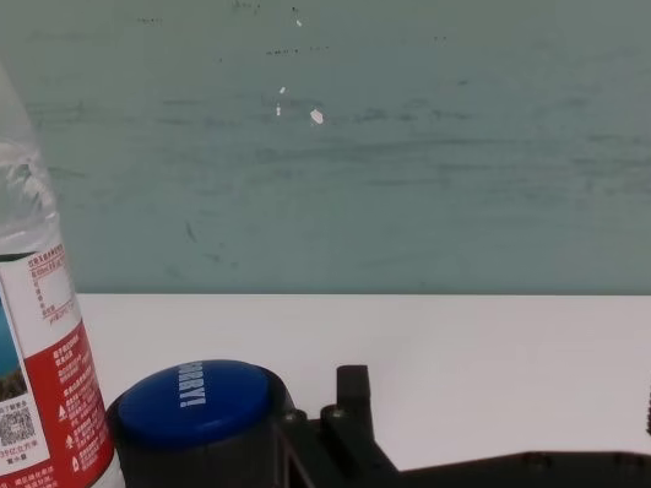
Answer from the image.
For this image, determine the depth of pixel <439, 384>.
37.7 centimeters
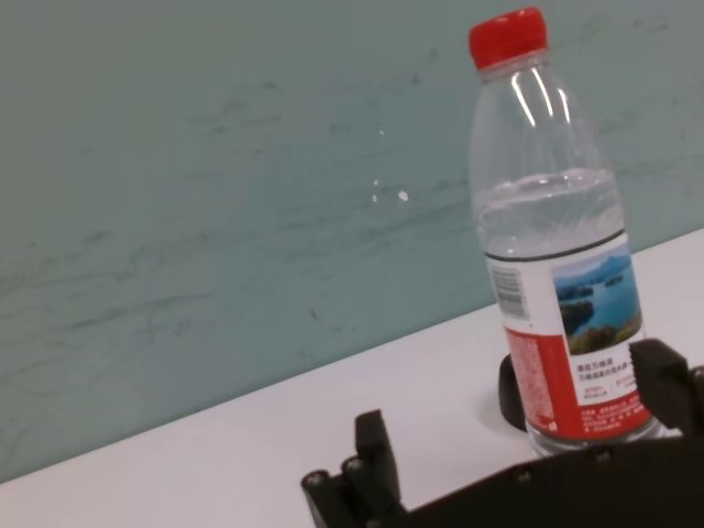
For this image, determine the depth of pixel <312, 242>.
56.2 centimeters
